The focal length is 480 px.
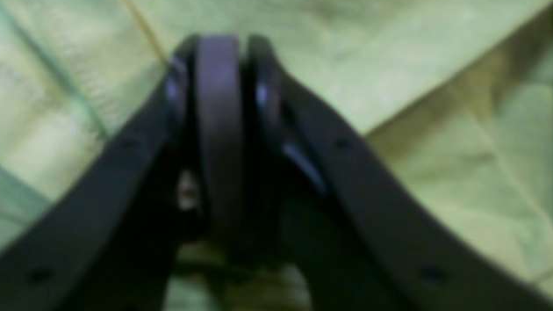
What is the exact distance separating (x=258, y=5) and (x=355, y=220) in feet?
0.194

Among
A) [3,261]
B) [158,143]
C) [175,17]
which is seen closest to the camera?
[3,261]

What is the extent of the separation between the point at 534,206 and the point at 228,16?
0.085 meters

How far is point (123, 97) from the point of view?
4.00 inches

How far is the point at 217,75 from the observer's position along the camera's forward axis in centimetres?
9.0

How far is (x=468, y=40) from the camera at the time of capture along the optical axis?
0.345 feet

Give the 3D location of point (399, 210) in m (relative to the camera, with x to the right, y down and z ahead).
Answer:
(0.017, 0.007, 0.071)

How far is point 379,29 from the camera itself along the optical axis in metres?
0.109

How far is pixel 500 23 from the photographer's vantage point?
105 mm

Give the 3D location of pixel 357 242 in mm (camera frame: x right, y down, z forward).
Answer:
(11, 12, 68)

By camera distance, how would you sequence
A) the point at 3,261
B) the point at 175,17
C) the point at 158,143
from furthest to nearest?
the point at 175,17 → the point at 158,143 → the point at 3,261

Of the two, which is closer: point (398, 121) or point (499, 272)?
point (499, 272)

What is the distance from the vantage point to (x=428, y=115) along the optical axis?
0.367 ft

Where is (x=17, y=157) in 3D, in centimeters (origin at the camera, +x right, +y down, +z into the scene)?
(-5.6, 0.0, 10.0)

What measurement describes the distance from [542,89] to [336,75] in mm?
53

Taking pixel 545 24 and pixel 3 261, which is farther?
pixel 545 24

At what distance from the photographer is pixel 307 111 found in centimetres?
9.1

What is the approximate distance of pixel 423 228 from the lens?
0.222 ft

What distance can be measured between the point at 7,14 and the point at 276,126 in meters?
0.067

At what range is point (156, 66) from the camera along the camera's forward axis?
10.4 cm

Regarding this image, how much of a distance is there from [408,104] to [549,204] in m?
0.046

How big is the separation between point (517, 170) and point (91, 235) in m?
0.101

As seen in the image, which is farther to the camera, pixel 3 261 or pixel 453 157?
pixel 453 157
